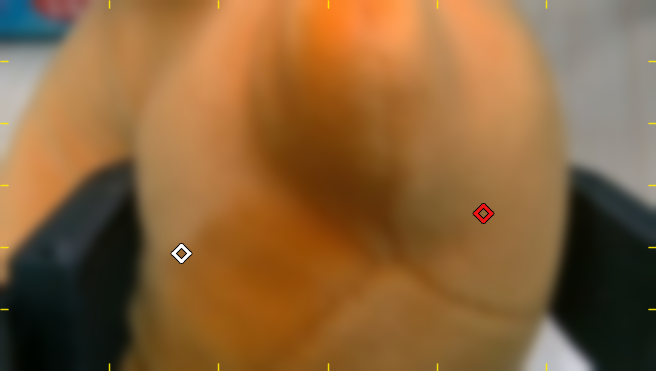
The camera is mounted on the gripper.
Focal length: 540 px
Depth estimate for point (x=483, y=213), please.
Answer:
Approximately 6.3 centimetres
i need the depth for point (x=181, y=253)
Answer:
Approximately 6.9 centimetres
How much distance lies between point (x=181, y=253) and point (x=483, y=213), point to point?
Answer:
Approximately 3.7 centimetres
